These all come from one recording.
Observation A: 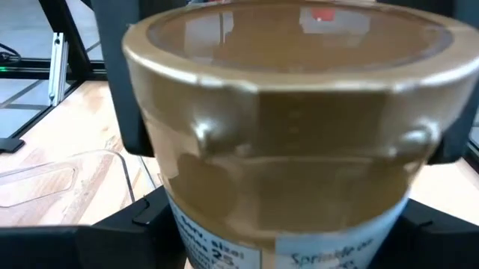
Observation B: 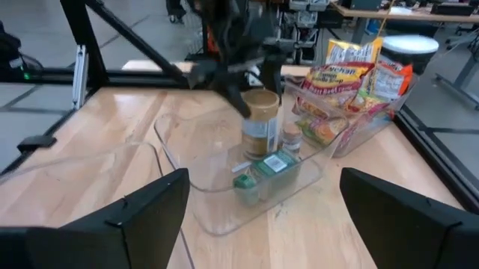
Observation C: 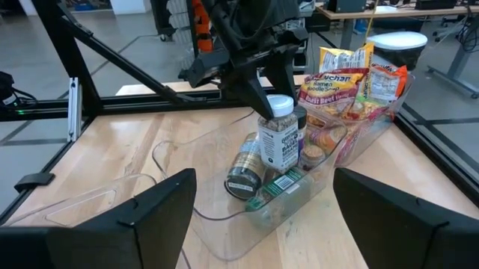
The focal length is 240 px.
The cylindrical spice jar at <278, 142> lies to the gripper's right.
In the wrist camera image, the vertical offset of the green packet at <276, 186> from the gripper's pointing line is 5.3 in down.
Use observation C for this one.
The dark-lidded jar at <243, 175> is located 9.9 in from the end effector's fingertips.
